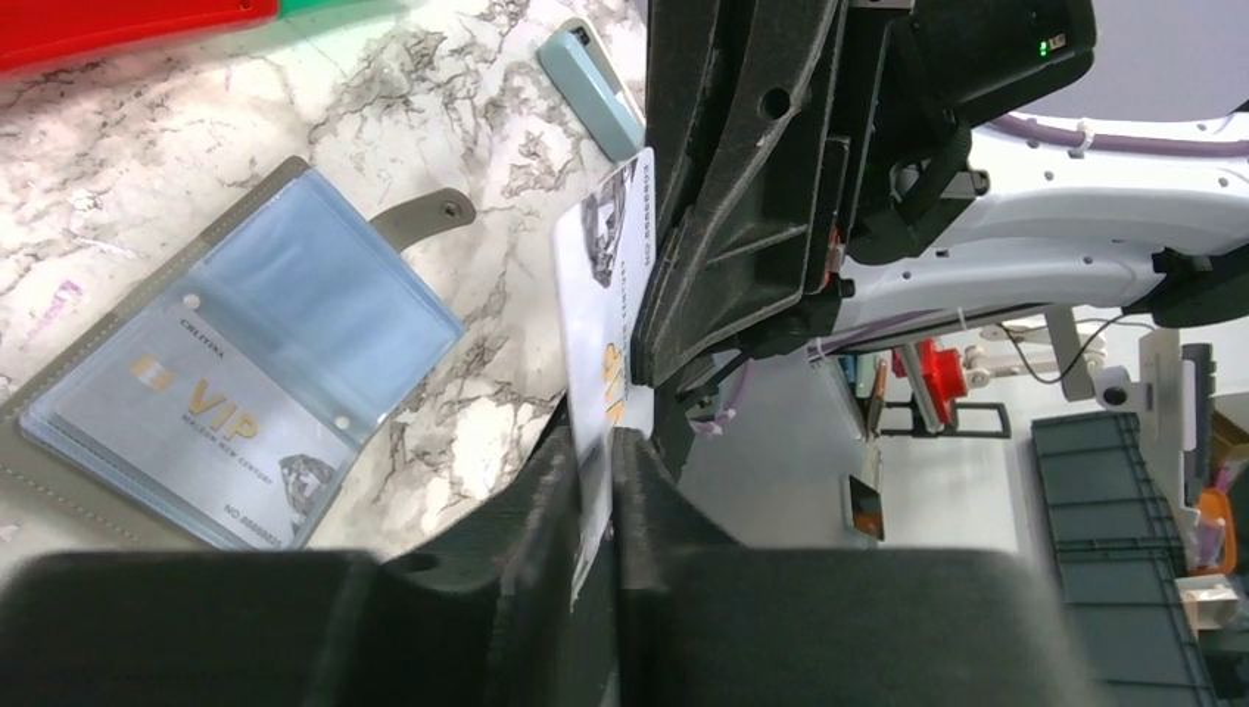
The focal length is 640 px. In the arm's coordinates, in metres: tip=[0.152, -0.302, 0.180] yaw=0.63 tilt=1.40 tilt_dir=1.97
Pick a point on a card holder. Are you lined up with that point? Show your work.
Card holder: pixel (223, 398)
Spot straight below the gripper: (265, 514)
Error right in the image ≈ -0.025 m
Error up in the image ≈ 0.038 m
Image right, in the arm's axes = (cos(yaw), sin(yaw)) = (cos(0.63), sin(0.63)) = (0.808, 0.589)
Image up, in the arm's axes = (-sin(yaw), cos(yaw)) = (-0.589, 0.808)
Move = error right × image right + error up × image up = -0.025 × (0.808, 0.589) + 0.038 × (-0.589, 0.808) = (-0.043, 0.016) m
Goal = tip + move = (0.152, -0.302) + (-0.043, 0.016) = (0.109, -0.286) m
Length of the move = √((-0.043)² + 0.016²) = 0.046 m
Lined up (within 0.02 m)? 0.046 ≥ 0.02, so no
